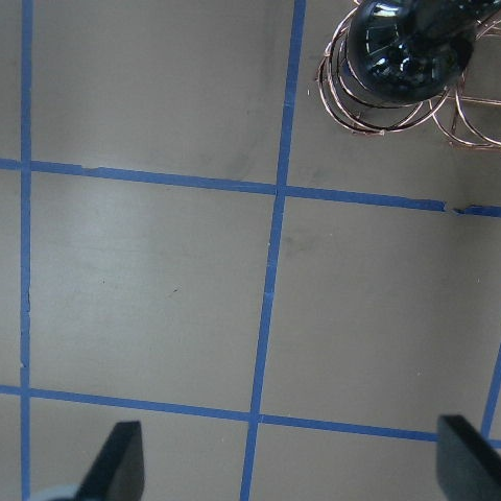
How much lateral travel brings the tool tip in line with the bottle located at (409, 47) (mm)? Roughly is fine.
=> Right 72 millimetres.
Does pointing the jaws straight at the bottle located at (409, 47) require an upward or a downward shift in the gripper camera image?
=> Up.
Going 200 millimetres along the direction the fingers point: short of the bottle located at (409, 47) still? Write 1 for yes and 0 for no.
=> 0
